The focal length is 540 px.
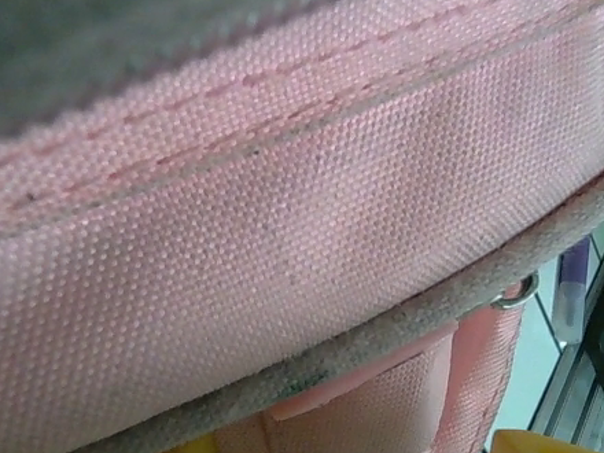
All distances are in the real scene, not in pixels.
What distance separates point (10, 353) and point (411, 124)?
0.147ft

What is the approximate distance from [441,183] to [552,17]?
27mm

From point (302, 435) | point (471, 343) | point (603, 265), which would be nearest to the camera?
point (302, 435)

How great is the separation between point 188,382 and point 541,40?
5.8 centimetres

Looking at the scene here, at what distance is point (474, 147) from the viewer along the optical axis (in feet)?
0.206

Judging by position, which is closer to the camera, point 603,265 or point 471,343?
point 471,343

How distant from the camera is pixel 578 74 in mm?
70

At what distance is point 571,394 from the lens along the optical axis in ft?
1.055

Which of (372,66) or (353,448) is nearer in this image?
(372,66)

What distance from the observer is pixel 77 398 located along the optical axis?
0.052 metres

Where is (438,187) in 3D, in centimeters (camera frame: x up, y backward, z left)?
(0.4, -6.1, -1.6)

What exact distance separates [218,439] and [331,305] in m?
0.043

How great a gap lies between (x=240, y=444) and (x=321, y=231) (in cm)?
4.7

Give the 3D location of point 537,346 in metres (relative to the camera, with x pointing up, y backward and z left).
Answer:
(-0.069, -0.300, -0.136)

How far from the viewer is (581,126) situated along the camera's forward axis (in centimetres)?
7.1

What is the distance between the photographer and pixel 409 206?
61 mm

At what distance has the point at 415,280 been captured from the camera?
6.3 centimetres

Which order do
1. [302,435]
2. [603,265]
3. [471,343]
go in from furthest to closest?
[603,265] > [471,343] > [302,435]

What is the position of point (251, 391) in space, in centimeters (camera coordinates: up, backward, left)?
(-1.8, -6.0, 0.6)

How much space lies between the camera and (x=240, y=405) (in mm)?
60

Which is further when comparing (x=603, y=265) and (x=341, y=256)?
(x=603, y=265)

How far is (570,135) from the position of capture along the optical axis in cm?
7.0

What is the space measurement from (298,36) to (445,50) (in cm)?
1.7
